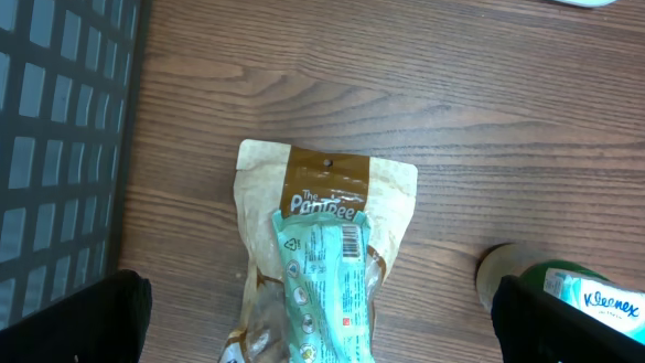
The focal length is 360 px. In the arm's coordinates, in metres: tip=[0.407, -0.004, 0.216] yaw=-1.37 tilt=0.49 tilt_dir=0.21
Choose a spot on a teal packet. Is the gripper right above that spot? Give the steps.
Teal packet: at (322, 241)
Spot straight below the gripper: (317, 218)
Offset right in the image ~ 0.004 m
Offset up in the image ~ -0.016 m
Image right, in the arm's axes = (cos(yaw), sin(yaw)) = (cos(-1.37), sin(-1.37)) = (0.199, -0.980)
Image up, in the arm's axes = (-sin(yaw), cos(yaw)) = (0.980, 0.199)
Move = offset right * image right + offset up * image up = 0.004 * (0.199, -0.980) + (-0.016) * (0.980, 0.199) = (-0.015, -0.007) m
New position = tip + move = (0.407, -0.004) + (-0.015, -0.007) = (0.392, -0.011) m
Distance to move = sqrt((-0.015)**2 + (-0.007)**2) = 0.017 m
Lined up (within 0.02 m)? 0.017 < 0.02, so yes
